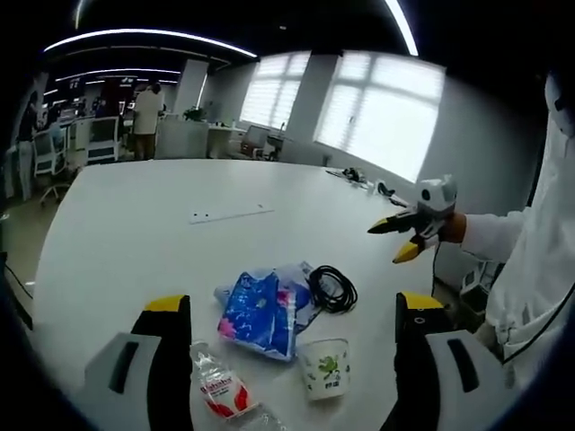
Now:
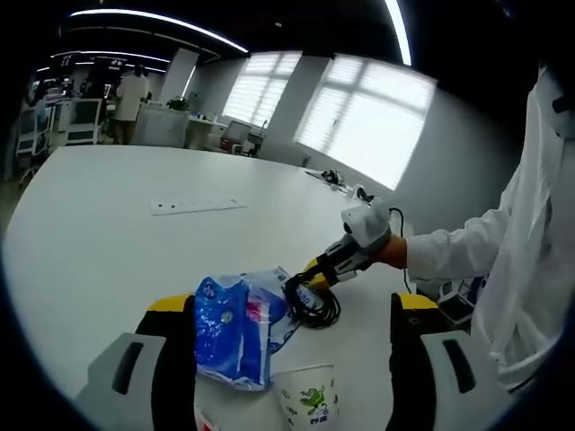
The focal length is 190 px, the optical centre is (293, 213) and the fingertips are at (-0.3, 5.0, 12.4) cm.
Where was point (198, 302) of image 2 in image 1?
[237, 292]
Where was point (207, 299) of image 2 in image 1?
[245, 289]
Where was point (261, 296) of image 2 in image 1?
[289, 286]
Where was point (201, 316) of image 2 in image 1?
[239, 303]
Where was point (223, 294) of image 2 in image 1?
[257, 285]
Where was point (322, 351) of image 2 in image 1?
[340, 331]
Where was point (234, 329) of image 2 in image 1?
[267, 312]
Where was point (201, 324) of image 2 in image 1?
[240, 309]
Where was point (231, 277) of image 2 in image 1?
[263, 271]
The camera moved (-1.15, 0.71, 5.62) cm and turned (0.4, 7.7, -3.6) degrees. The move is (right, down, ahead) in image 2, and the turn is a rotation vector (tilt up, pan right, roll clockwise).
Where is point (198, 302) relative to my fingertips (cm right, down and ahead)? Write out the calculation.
In image 1: (237, 292)
Lens distortion: too large to triangulate
Depth ≈ 19.0 cm
Right of the camera ≈ -11.5 cm
Down from the camera ≈ 10.7 cm
From the fingertips = (right, down, depth) − fingertips = (-11.5, 10.7, 19.0) − (-0.3, 5.0, 12.4) = (-11.2, 5.7, 6.6) cm
Between the fingers? no
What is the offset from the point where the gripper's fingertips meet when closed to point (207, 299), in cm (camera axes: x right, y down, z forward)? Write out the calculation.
In image 1: (245, 289)
Lens distortion: too large to triangulate
Depth ≈ 19.9 cm
Right of the camera ≈ -10.5 cm
Down from the camera ≈ 10.6 cm
From the fingertips = (right, down, depth) − fingertips = (-10.5, 10.6, 19.9) − (-0.3, 5.0, 12.4) = (-10.2, 5.6, 7.5) cm
Between the fingers? no
